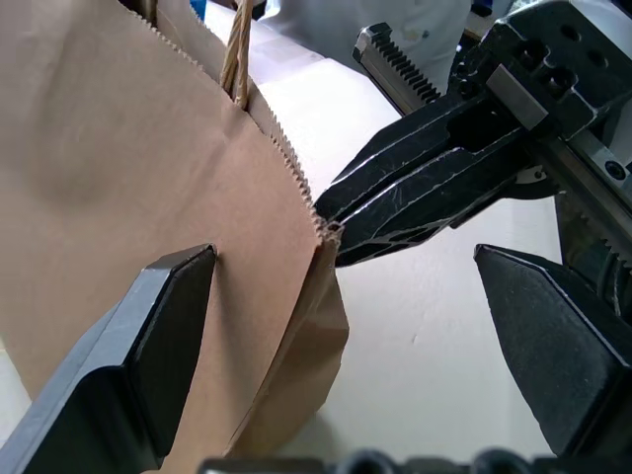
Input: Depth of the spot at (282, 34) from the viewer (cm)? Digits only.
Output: 68.1
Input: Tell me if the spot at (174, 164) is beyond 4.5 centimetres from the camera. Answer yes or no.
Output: yes
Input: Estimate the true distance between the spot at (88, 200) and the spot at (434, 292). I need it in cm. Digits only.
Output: 23.6
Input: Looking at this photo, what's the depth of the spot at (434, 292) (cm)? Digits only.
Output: 28.8
